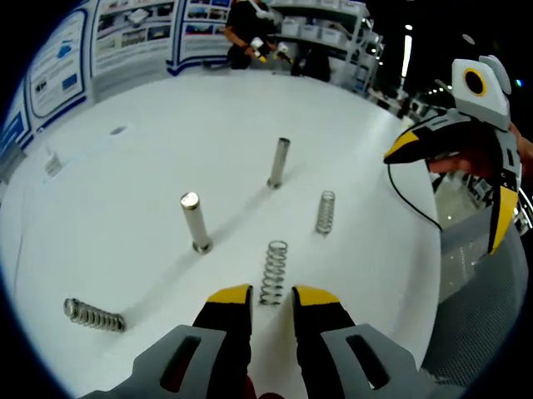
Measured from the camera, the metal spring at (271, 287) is 12.3 cm away.
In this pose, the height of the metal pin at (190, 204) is 5.7 cm.
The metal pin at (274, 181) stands 5.7 cm high.
